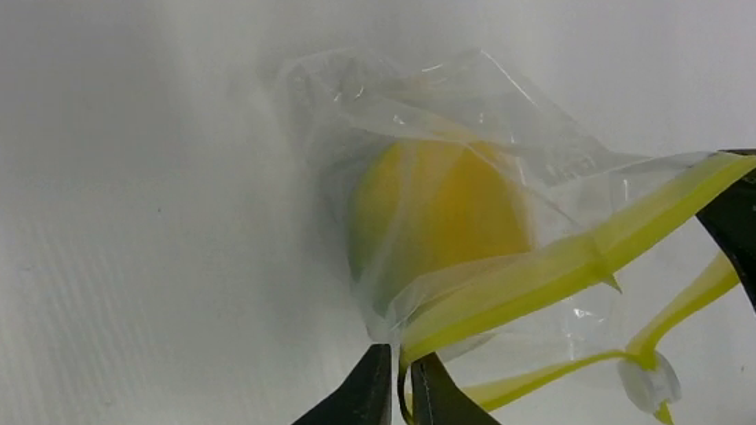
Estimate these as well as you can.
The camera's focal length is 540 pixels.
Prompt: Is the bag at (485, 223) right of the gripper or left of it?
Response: right

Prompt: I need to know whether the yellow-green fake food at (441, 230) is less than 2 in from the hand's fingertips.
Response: nope

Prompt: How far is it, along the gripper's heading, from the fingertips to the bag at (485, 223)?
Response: around 2.8 in

